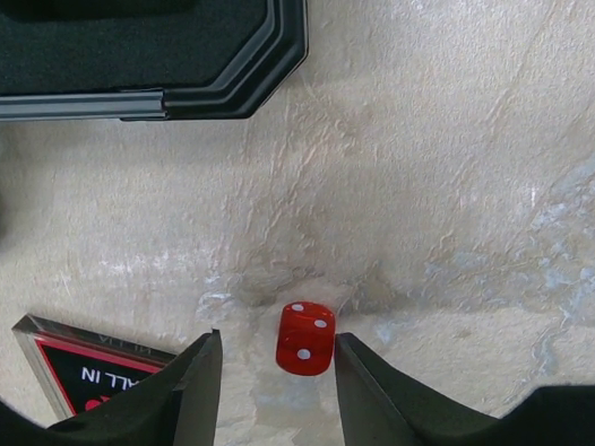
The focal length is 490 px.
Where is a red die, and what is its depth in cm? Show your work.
Location: (305, 332)
Edges: (301, 375), (310, 302)
Size in the image = √((310 − 301)² + (375 − 302)²) = 74 px
True size ≈ 2.3 cm
Distance = focal length × true size ÷ size in the image = 490 × 2.3 ÷ 74 = 15.2 cm
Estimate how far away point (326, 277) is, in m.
0.162
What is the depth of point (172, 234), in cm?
16.0
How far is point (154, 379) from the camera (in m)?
0.099
